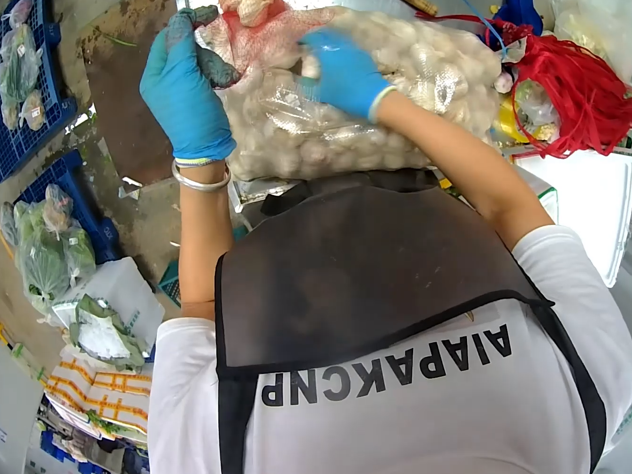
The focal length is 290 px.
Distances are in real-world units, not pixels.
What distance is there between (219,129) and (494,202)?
1.032ft

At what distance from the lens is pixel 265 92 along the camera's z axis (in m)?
0.365

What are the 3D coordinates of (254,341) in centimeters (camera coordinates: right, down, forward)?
(-4.5, 7.5, 19.7)

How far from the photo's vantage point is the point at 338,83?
1.050 ft

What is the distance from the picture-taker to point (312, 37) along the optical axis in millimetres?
305

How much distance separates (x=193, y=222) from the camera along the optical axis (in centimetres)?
27.6

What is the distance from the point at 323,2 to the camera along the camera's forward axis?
405mm

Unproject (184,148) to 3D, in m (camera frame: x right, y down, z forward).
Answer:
(-0.112, -0.072, 0.220)

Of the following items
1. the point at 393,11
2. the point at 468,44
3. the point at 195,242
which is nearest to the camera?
the point at 195,242

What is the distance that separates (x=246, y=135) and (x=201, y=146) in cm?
20.2

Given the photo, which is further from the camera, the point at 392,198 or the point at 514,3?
the point at 514,3

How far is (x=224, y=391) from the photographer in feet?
0.560

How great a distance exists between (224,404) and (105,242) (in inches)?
69.05

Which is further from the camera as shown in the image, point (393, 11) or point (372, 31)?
point (393, 11)

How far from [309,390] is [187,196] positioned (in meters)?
0.203

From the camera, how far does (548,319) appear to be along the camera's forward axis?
15.5 cm

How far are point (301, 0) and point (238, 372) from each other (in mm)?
571

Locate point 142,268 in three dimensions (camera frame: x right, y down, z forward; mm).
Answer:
(-1129, 221, 1643)

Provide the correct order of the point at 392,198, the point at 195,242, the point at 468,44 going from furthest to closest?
1. the point at 468,44
2. the point at 195,242
3. the point at 392,198

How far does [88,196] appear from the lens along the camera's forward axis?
4.497 feet

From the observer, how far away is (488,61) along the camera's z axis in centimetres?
33.2

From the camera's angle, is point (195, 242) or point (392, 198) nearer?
point (392, 198)

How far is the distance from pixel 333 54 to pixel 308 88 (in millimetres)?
60
